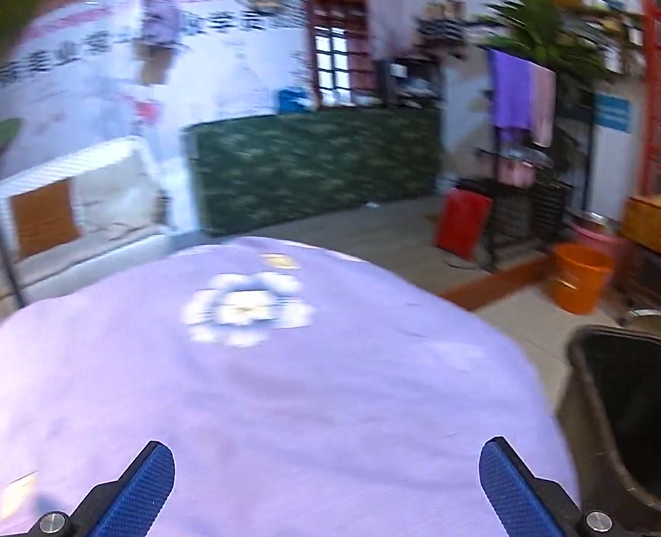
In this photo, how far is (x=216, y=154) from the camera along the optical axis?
2.226 meters

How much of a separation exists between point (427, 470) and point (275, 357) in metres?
0.184

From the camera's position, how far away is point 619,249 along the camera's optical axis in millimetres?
1600

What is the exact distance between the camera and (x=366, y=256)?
189.5 centimetres

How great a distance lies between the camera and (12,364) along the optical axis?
1.102ft

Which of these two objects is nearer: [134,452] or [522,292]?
[134,452]

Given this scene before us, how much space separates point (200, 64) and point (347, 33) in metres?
1.180

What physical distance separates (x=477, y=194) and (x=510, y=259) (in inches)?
14.18

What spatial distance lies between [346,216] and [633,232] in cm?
176.6

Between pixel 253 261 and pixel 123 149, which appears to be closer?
pixel 253 261

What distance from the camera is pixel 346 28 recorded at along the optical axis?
266.3 centimetres

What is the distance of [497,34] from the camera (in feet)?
6.724

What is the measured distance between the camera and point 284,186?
246.8 centimetres

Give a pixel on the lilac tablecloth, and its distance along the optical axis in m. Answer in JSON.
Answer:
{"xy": [228, 416], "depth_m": 0.272}

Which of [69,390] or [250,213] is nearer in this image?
[69,390]

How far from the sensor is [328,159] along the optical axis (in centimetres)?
255.4

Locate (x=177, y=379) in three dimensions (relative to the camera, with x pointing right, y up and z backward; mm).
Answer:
(-144, -100, -326)

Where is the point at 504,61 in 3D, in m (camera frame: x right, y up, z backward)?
(0.689, 0.876, -1.272)
